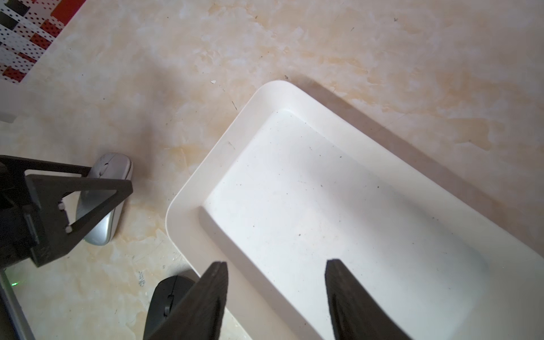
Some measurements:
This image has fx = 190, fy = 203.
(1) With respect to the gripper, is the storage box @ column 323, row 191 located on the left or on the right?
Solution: right
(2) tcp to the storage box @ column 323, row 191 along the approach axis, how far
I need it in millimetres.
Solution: 110
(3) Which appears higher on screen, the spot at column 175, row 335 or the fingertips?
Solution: the fingertips
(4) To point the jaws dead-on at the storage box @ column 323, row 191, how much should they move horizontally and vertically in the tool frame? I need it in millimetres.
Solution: 53 to the right; 24 down
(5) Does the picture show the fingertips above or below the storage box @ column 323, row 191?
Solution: below
